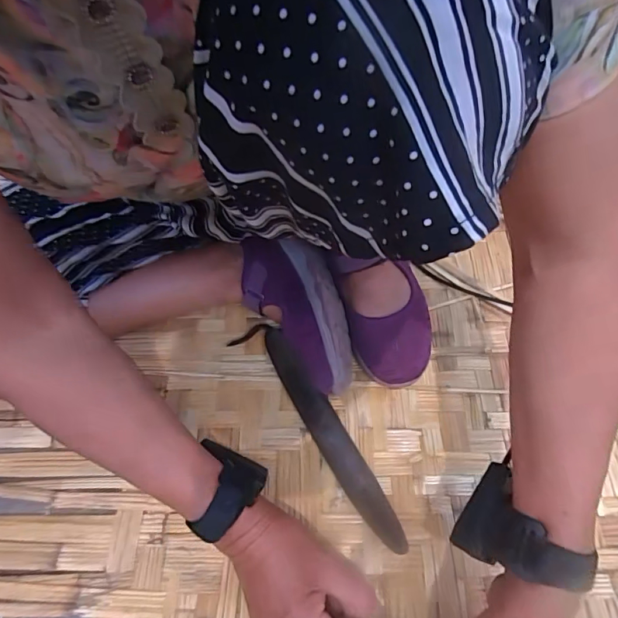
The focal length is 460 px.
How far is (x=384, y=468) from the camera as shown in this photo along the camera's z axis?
473mm

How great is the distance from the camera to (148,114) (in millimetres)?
234

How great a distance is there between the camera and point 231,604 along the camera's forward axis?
0.405 m

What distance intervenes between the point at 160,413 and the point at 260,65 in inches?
10.71

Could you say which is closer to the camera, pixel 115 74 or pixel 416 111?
pixel 416 111

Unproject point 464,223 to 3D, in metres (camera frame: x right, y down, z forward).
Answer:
(0.052, -0.029, 0.155)

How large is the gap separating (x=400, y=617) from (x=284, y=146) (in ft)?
1.319

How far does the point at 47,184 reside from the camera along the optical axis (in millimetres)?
282

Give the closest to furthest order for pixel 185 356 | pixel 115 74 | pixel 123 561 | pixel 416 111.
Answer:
pixel 416 111 → pixel 115 74 → pixel 123 561 → pixel 185 356

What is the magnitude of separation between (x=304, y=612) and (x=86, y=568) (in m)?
0.228

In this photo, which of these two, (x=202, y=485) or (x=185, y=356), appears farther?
(x=185, y=356)

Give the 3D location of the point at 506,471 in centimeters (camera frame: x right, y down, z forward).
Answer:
(14.8, 12.2, 34.9)

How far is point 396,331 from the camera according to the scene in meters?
0.513

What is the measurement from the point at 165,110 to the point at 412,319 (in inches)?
14.08

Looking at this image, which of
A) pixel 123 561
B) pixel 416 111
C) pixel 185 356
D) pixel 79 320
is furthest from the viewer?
pixel 185 356

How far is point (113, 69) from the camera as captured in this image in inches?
8.07

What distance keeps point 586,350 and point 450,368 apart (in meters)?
0.250

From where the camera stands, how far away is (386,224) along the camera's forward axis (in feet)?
0.600

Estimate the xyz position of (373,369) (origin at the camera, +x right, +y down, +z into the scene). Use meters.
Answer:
(0.070, 0.066, 0.506)

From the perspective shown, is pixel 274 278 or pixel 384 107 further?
pixel 274 278

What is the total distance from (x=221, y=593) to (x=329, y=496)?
4.99 inches

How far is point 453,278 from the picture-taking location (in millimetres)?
584

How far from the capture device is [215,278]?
1.776ft
